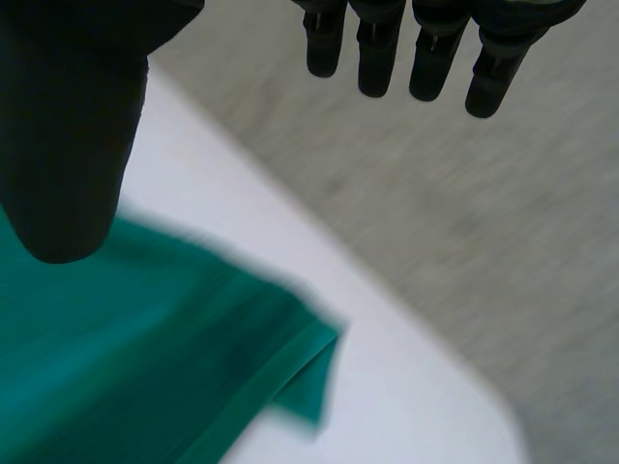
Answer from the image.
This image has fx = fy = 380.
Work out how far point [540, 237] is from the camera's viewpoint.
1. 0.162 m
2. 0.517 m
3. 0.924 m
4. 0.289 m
2.
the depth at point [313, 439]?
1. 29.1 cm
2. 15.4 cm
1.
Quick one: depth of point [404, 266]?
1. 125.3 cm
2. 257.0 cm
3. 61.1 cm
3.
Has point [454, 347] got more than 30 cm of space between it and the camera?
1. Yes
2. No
1.
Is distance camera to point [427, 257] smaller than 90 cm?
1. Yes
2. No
1.
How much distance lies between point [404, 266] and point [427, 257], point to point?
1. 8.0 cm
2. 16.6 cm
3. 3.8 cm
3.
